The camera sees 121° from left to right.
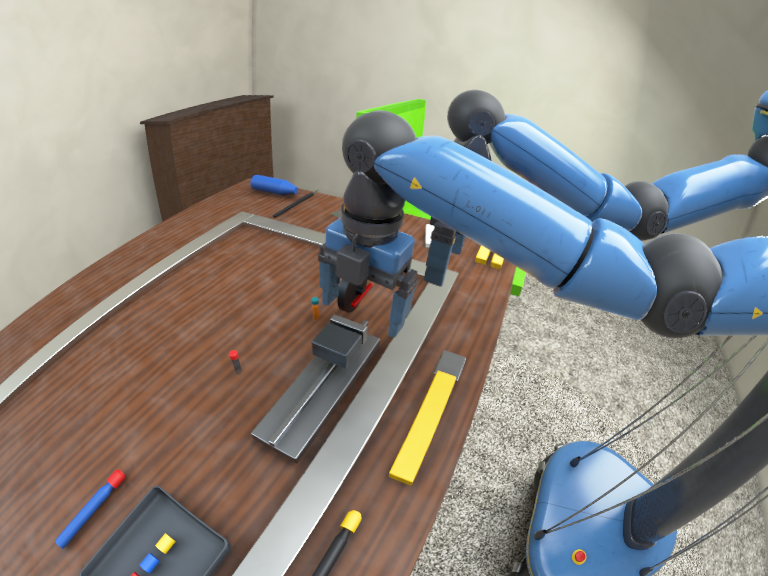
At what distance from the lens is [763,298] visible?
0.180 meters

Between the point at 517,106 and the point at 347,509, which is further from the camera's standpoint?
the point at 517,106

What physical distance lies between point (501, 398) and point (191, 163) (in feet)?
7.350

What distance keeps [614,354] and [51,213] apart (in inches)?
136.43

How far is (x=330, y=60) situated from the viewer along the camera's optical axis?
241.7 centimetres

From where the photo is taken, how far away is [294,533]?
0.346 metres

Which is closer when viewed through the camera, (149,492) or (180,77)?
(149,492)

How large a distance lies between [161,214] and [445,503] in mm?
2491

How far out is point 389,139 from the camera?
0.308 m

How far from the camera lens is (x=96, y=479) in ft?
1.151

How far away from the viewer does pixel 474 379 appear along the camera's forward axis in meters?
0.579

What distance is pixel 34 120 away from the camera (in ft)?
4.001

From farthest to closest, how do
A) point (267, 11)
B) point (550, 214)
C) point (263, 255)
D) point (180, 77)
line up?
point (267, 11) > point (180, 77) > point (263, 255) > point (550, 214)

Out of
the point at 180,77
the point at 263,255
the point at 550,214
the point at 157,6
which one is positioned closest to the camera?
the point at 550,214

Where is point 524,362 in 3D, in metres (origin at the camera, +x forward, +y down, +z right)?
(1.665, 0.366, 0.691)

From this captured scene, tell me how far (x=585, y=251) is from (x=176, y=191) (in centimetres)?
238.5

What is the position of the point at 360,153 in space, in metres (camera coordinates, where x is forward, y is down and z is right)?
(0.315, -0.123, -0.021)

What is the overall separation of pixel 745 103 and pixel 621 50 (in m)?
0.962

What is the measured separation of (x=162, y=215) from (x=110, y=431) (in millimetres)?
2277

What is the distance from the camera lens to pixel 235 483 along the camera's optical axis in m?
0.400

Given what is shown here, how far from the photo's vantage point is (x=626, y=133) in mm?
1842

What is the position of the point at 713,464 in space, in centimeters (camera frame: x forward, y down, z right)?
(50.4, 39.8, 74.3)

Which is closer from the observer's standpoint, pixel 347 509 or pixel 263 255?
pixel 347 509
